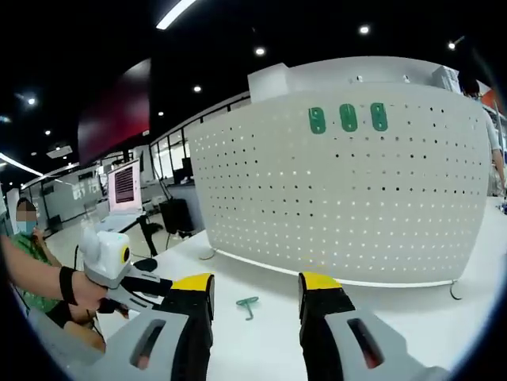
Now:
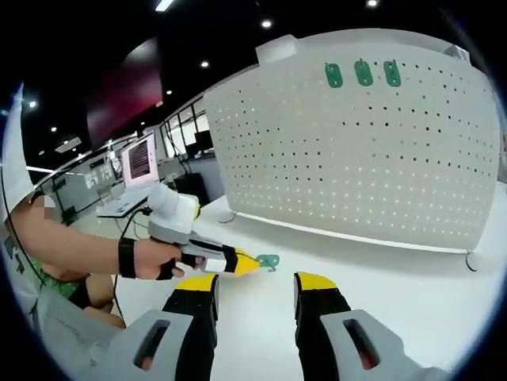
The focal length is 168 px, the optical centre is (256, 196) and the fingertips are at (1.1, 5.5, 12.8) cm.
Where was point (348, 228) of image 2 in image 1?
[327, 271]
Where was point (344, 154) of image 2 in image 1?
[325, 202]
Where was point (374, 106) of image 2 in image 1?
[357, 153]
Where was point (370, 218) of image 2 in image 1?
[349, 262]
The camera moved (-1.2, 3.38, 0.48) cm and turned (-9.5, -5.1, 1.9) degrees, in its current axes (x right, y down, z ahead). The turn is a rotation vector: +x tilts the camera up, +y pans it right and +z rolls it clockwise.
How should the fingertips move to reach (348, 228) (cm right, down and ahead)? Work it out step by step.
Same point in image 1: (327, 271)
Lens distortion: too large to triangulate
Depth by eye ≈ 30.4 cm
Right of the camera ≈ 19.1 cm
Down from the camera ≈ 6.7 cm
Offset = (right, down, depth) - fingertips = (19.1, 6.7, 30.4) - (1.1, 5.5, 12.8) = (18.0, 1.2, 17.6) cm
Is that point where the fingertips would close? no
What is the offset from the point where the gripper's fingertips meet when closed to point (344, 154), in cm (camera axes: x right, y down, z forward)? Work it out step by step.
Same point in image 1: (325, 202)
Lens distortion: too large to triangulate
Depth by eye ≈ 25.4 cm
Right of the camera ≈ 15.3 cm
Down from the camera ≈ -7.2 cm
Offset = (right, down, depth) - fingertips = (15.3, -7.2, 25.4) - (1.1, 5.5, 12.8) = (14.2, -12.7, 12.6) cm
Is that point where the fingertips would close? no
